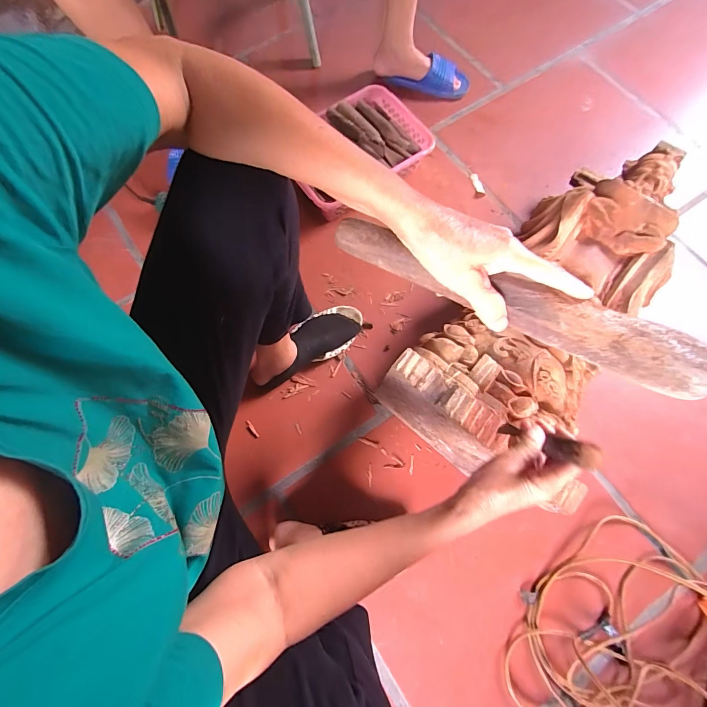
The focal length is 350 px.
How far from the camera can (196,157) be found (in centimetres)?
31.2

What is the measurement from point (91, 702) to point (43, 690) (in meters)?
0.025

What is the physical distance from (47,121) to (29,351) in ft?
0.411

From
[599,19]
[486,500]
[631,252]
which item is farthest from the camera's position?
[599,19]

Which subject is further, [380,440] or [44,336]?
[380,440]

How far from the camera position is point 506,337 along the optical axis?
1.765 ft

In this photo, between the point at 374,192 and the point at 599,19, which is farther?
the point at 599,19

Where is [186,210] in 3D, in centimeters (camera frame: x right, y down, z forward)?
(-16.6, -14.0, 33.9)

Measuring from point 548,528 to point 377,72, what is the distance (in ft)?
3.693

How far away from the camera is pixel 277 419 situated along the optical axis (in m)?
0.688

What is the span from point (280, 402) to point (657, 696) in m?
0.762

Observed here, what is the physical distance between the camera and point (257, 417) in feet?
2.247

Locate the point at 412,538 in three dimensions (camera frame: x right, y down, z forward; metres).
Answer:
(0.057, 0.185, 0.356)

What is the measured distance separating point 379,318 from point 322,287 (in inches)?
5.63

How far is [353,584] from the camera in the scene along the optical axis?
0.335 m

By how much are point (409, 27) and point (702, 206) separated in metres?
0.812

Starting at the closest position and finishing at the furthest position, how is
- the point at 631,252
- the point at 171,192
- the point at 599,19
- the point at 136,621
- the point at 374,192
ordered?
1. the point at 136,621
2. the point at 374,192
3. the point at 171,192
4. the point at 631,252
5. the point at 599,19

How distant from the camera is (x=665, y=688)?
57.7cm

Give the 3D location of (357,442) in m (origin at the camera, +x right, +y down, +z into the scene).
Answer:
(0.004, 0.173, 0.683)

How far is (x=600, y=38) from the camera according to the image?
3.458 feet

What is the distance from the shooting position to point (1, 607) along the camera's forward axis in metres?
0.157

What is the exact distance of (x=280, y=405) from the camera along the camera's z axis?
2.277 feet
